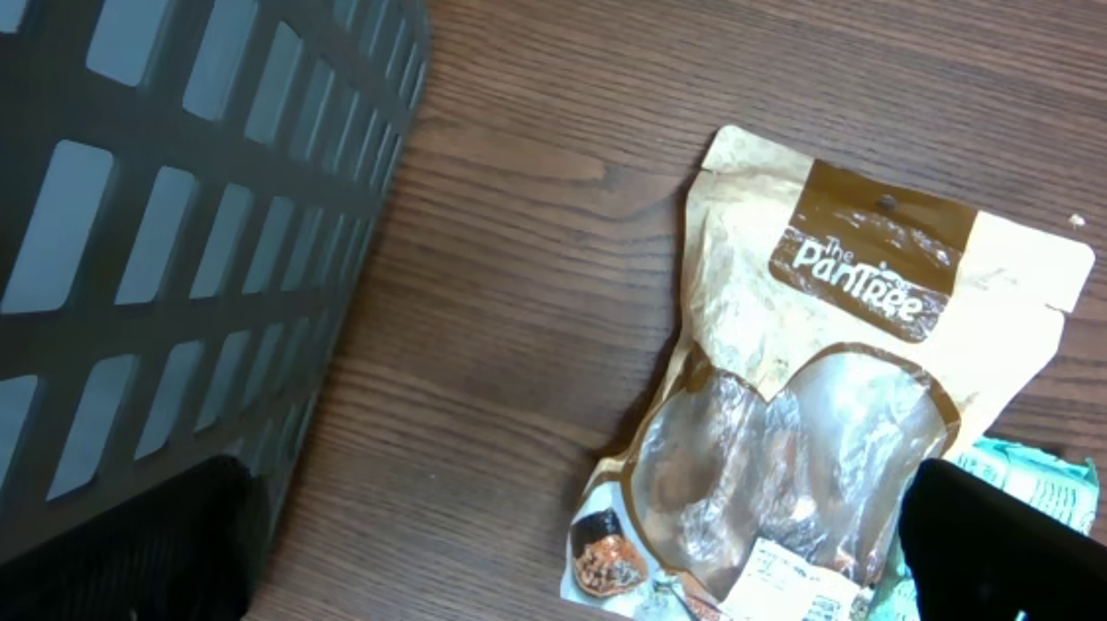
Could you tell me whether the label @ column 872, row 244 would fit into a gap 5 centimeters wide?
No

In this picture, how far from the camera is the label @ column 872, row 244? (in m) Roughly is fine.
Depth: 0.26 meters.

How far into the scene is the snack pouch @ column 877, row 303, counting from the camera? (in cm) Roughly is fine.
26 centimeters from the camera.

